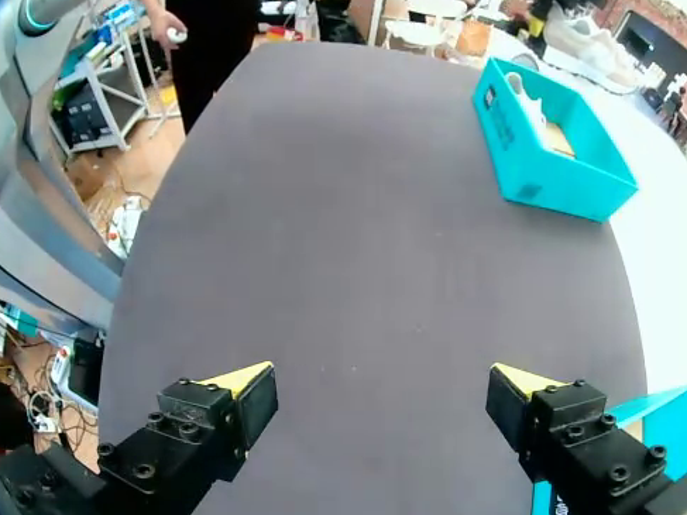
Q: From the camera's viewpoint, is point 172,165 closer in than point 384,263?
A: No
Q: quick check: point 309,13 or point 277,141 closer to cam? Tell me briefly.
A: Point 277,141 is closer.
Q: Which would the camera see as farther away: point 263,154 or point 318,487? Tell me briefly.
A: Point 263,154 sits farther back.
